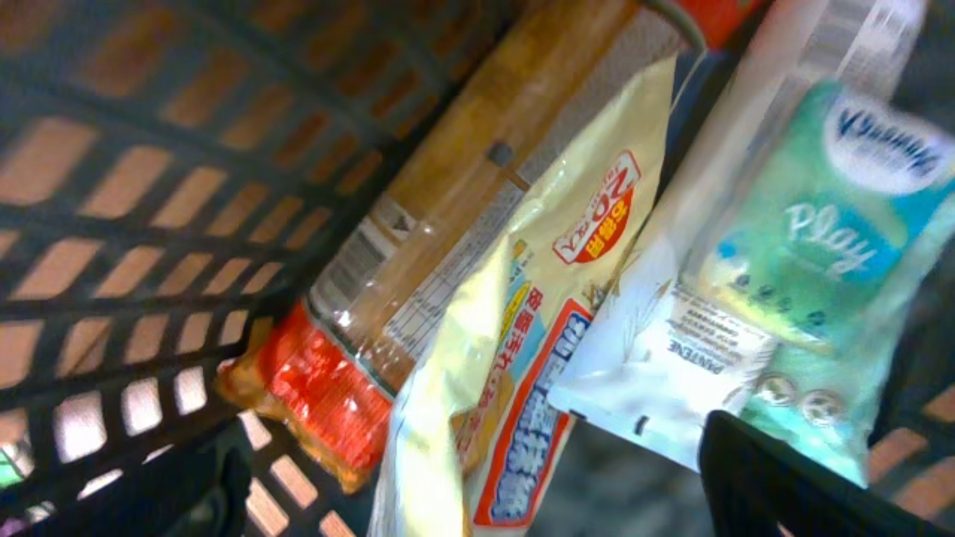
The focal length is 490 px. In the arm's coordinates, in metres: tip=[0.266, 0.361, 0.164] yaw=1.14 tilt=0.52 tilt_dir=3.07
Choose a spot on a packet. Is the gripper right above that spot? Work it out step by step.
Packet: pixel (525, 300)
Going straight down, the gripper lands at: (517, 376)
Gap right in the picture ≈ 0.004 m
Gap up in the picture ≈ 0.026 m
Picture right, in the arm's axes = (cos(yaw), sin(yaw)) = (cos(1.14), sin(1.14)) = (0.418, 0.909)
Picture up, in the arm's axes = (-sin(yaw), cos(yaw)) = (-0.909, 0.418)
Move = gap right × picture right + gap up × picture up = 0.004 × (0.418, 0.909) + 0.026 × (-0.909, 0.418) = (-0.022, 0.015) m
Target = tip + move = (0.266, 0.361) + (-0.022, 0.015) = (0.244, 0.376) m
Length of the move = √((-0.022)² + 0.015²) = 0.027 m
Lined up (within 0.02 m)? 0.027 ≥ 0.02, so no
